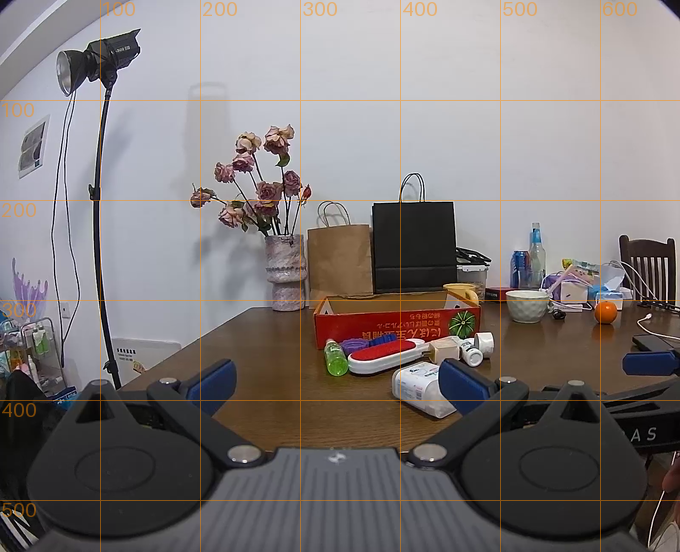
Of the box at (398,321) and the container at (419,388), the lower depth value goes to the container.
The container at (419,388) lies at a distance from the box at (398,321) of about 25.1 centimeters.
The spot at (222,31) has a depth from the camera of 99.7 centimeters.
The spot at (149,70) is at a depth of 104.1 centimeters.
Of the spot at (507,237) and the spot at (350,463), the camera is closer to the spot at (350,463).
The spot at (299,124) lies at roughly 103.1 centimeters from the camera.
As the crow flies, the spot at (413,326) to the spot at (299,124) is 83.6 centimeters.
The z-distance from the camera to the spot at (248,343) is 66.8 centimeters.
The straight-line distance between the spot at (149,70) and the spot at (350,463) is 169.1 centimeters.
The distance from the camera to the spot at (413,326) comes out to 59.3 centimeters.
